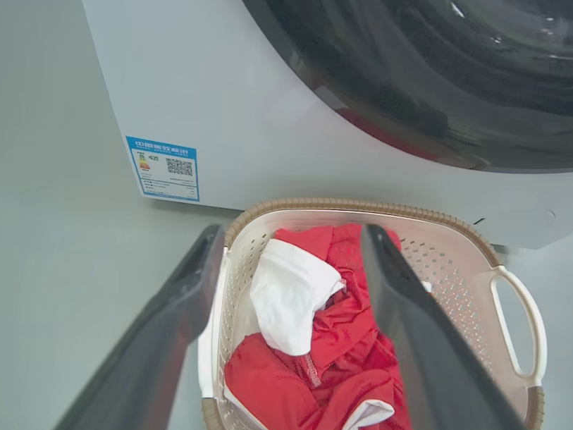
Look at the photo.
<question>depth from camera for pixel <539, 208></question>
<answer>42.8 centimeters</answer>
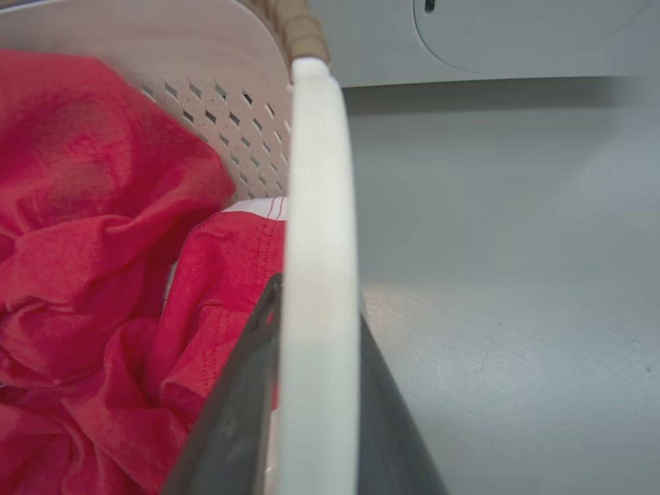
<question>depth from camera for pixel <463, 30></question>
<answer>20.6 centimeters</answer>
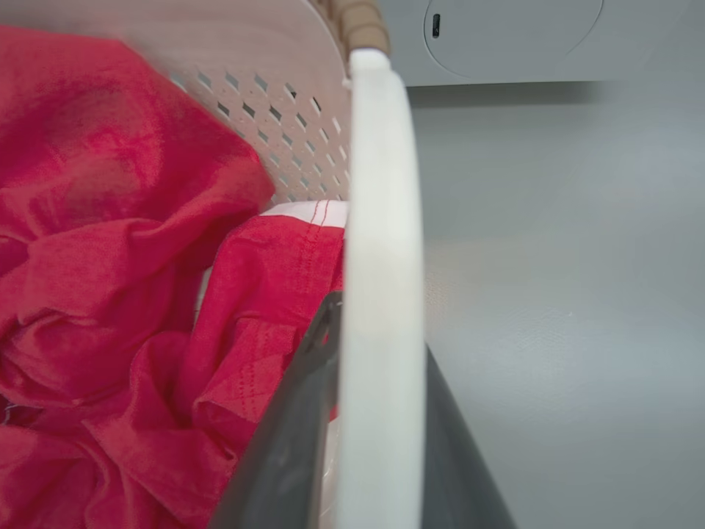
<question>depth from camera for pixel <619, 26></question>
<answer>17.9 centimeters</answer>
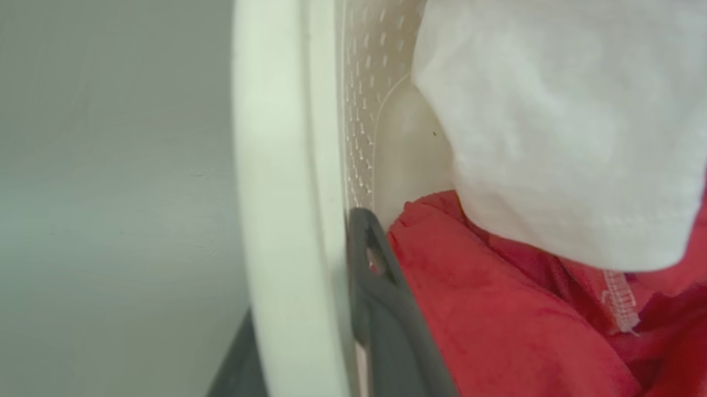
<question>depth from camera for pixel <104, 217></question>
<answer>37.0 centimeters</answer>
